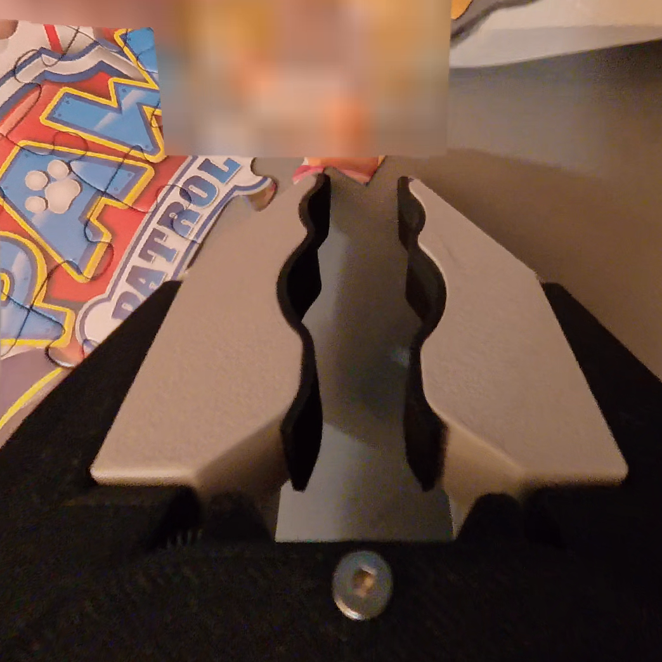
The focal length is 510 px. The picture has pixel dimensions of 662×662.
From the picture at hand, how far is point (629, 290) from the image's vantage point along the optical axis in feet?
0.505

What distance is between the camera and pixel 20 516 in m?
0.068

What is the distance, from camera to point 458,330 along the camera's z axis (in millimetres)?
85

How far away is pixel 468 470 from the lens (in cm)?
7.3

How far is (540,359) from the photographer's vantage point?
0.262ft

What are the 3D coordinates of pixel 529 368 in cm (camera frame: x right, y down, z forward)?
(3.1, 0.5, 7.8)

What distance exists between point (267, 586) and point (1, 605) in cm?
2.8

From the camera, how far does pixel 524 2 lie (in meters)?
0.110

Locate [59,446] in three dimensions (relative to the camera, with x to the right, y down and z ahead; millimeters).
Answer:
(-35, 13, 74)

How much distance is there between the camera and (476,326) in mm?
86

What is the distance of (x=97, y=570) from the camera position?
63 millimetres

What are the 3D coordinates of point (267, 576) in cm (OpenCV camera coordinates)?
(-0.6, 2.3, 5.7)

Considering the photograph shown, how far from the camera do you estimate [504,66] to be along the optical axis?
148mm
